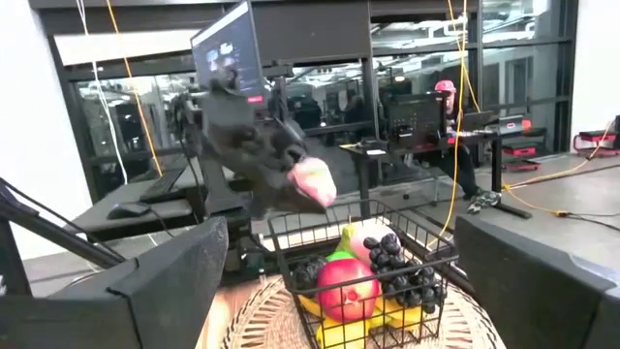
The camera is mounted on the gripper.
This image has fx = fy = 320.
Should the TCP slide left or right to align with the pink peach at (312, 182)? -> left
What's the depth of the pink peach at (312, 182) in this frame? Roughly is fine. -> 47 cm
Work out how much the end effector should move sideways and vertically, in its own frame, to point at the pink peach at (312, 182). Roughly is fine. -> 2 cm to the left / 12 cm down
